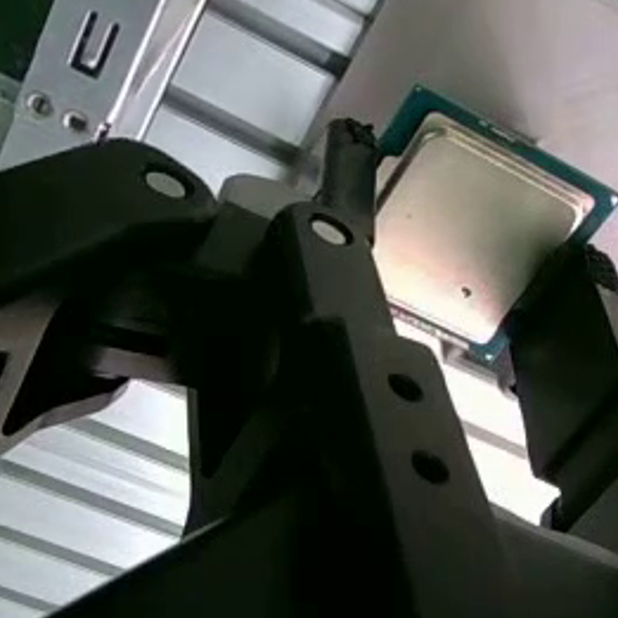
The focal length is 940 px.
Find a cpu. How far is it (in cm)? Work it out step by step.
Position in the image: (479, 235)
Endpoints: (414, 323), (518, 137)
Size in pixels = √((518 − 414)² + (323 − 137)²) = 213 px
True size ≈ 3.5 cm
Distance from the camera = focal length × true size ÷ size in pixels = 940 × 3.5 ÷ 213 = 15.4 cm
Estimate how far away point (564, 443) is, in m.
0.135
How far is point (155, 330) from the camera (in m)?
0.109
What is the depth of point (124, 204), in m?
0.102
